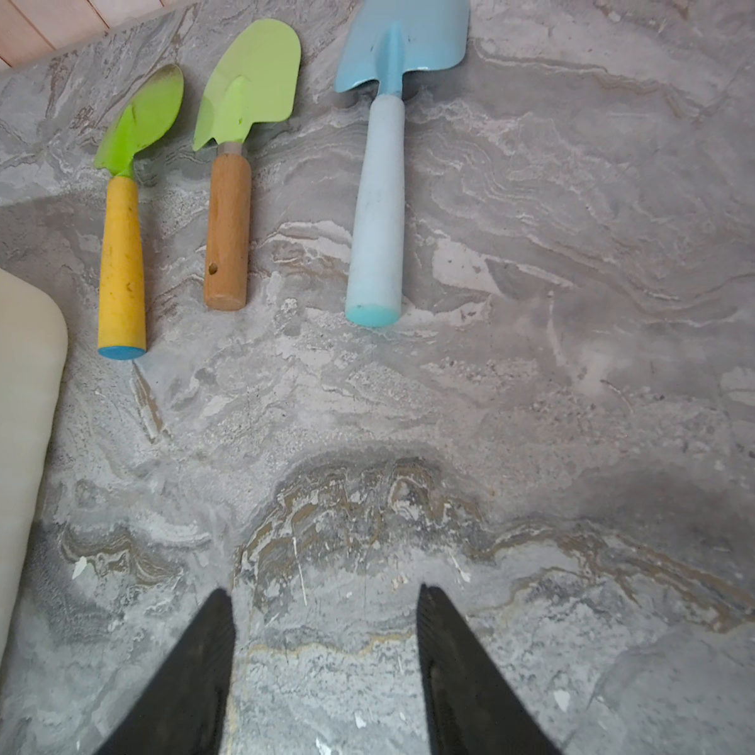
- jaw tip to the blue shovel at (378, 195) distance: 157 mm
